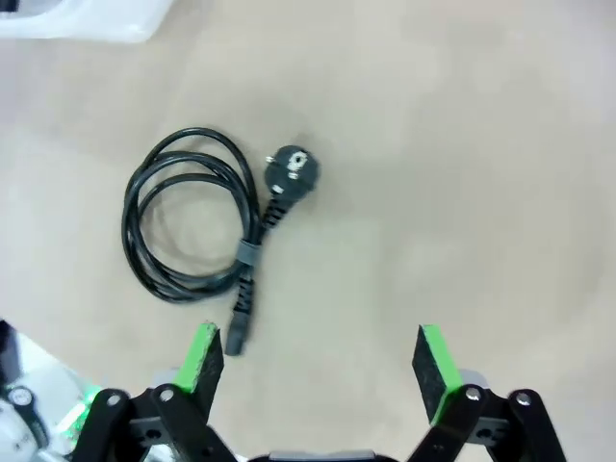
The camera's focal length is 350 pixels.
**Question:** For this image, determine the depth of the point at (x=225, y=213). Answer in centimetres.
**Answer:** 26.4 cm

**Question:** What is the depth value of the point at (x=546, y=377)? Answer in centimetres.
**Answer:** 25.8 cm

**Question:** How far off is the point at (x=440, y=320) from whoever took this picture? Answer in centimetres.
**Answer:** 26.0 cm

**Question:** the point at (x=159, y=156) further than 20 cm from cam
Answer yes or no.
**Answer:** yes

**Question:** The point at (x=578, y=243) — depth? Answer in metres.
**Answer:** 0.231 m

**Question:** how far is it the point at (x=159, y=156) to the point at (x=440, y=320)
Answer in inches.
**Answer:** 10.2 in

